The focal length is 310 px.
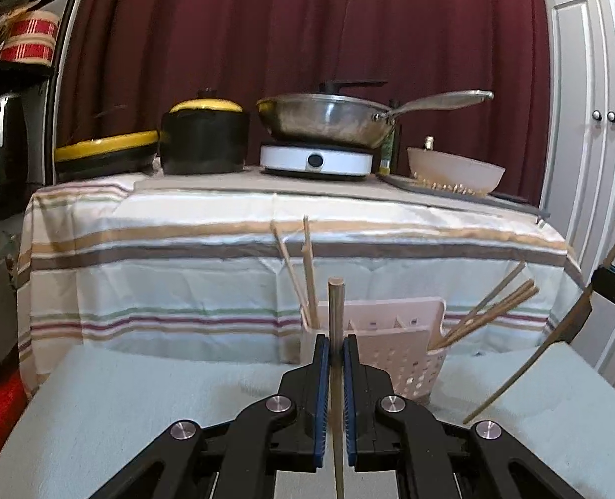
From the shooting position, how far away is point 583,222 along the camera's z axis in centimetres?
72.3

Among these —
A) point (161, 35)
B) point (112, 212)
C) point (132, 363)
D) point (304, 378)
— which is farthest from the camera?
point (161, 35)

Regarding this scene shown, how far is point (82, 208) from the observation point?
1.624 feet

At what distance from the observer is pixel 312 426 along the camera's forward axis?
0.232 ft

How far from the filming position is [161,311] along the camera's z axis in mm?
525

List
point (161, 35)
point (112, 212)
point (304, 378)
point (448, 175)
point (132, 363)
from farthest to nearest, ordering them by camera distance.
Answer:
1. point (161, 35)
2. point (448, 175)
3. point (112, 212)
4. point (132, 363)
5. point (304, 378)

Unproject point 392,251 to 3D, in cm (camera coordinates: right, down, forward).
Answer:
(14.2, 0.2, 50.0)

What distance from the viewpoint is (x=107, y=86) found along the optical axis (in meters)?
0.784

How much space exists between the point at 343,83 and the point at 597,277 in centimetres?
64.8

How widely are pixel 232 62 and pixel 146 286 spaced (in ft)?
2.552

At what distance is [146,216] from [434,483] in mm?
542

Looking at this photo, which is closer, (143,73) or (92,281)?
(92,281)

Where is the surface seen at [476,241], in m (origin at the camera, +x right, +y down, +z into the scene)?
(0.307, -0.018, 0.500)

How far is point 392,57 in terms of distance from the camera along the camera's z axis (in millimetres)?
856

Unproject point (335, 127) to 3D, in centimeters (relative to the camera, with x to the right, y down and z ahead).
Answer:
(4.9, -23.5, 55.3)

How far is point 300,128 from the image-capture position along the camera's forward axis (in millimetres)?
571

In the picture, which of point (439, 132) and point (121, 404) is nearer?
point (121, 404)

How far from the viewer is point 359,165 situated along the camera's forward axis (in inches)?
24.20

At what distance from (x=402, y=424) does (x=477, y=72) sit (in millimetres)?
1200

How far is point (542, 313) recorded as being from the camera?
52.1 cm

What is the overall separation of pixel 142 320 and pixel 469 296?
64.7cm

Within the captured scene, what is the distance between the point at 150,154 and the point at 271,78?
46.5 cm

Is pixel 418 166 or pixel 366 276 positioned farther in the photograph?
pixel 418 166
